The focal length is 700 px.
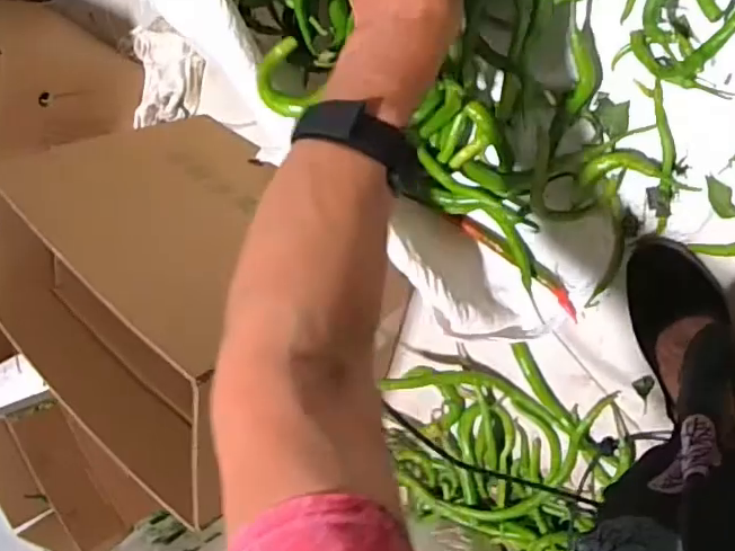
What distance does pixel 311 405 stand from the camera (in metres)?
0.30

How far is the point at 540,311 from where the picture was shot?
26.13 inches

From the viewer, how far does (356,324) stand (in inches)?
13.13

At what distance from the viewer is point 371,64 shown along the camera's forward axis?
375 mm

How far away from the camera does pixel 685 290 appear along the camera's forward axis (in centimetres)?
57.7

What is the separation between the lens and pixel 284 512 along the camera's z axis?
10.56 inches

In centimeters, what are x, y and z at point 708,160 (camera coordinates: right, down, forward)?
(28.4, -9.1, 52.6)

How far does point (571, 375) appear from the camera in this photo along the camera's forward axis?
68.5cm

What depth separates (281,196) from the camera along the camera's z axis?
0.35m

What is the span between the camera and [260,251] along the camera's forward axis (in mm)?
332
